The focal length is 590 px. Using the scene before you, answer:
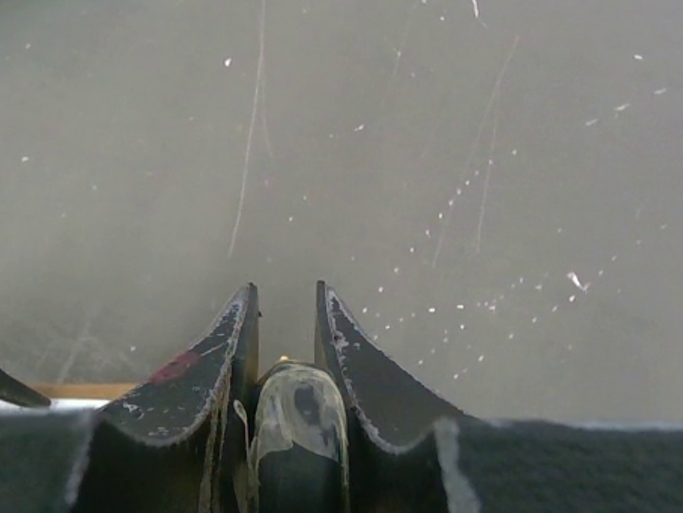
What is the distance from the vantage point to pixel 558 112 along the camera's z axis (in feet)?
1.246

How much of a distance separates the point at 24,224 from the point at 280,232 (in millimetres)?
176

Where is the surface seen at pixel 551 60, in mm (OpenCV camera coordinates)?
(140, -131, 395)

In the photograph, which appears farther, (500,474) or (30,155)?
(30,155)

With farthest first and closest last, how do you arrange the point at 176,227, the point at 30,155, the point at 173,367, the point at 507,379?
the point at 30,155, the point at 176,227, the point at 507,379, the point at 173,367

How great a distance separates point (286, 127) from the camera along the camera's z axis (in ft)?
1.289

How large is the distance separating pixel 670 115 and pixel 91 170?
1.244ft

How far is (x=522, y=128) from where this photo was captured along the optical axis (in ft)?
1.238

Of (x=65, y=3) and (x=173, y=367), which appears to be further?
(x=65, y=3)

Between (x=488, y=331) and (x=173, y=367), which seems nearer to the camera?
(x=173, y=367)

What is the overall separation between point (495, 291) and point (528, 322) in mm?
24

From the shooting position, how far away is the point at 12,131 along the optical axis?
1.352 ft

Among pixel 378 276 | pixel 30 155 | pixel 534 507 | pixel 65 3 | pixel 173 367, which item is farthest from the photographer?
pixel 65 3

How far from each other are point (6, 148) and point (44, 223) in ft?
0.246

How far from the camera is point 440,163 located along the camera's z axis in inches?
14.69

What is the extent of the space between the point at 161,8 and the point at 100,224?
187 millimetres

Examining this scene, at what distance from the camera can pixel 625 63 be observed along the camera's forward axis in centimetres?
38.9

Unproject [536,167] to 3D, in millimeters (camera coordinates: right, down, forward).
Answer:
(119, -55, 367)

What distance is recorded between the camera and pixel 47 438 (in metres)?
0.033

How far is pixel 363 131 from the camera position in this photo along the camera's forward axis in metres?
0.386

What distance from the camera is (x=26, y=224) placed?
38.3 centimetres

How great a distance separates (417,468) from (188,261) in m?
0.336

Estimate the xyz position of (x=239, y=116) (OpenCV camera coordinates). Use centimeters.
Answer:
(-7.0, -9.7, 39.9)
